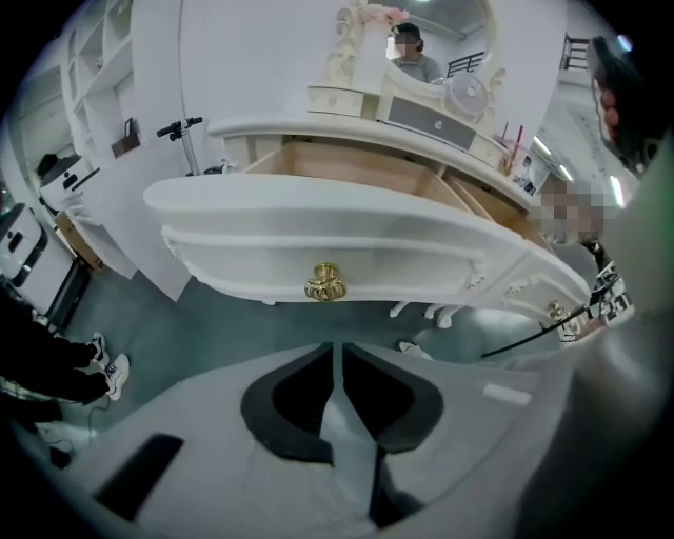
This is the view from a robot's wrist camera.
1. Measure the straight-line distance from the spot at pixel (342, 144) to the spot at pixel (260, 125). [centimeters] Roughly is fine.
Around 17 cm.
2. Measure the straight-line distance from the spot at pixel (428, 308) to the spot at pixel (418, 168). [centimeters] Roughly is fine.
Around 76 cm.
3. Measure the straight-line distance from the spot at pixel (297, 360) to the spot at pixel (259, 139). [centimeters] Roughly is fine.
Around 38 cm.
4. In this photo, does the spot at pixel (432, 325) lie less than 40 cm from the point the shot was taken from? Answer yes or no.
no
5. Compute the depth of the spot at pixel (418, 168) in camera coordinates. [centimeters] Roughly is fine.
Estimated at 29 cm.
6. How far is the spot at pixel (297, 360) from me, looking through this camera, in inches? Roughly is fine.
I'd say 3 in.
